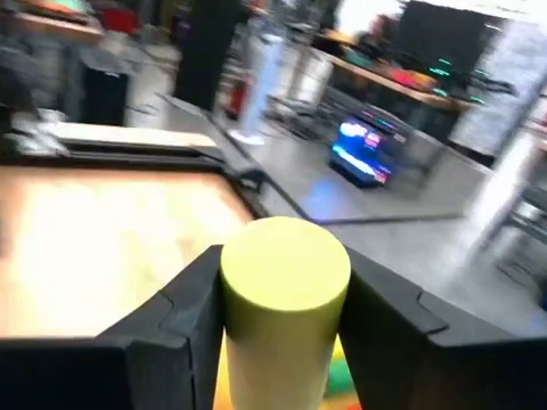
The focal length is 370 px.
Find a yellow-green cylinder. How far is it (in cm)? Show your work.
Position in the image: (285, 260)
Edges: (226, 313), (340, 313)
Size in pixels = 340 − 226 = 114 px
Physical size ≈ 2.4 cm
Depth = focal length × physical size ÷ size in pixels = 370 × 2.4 ÷ 114 = 7.8 cm
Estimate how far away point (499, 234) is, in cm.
304.8
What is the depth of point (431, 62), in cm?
338.6
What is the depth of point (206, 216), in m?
0.578
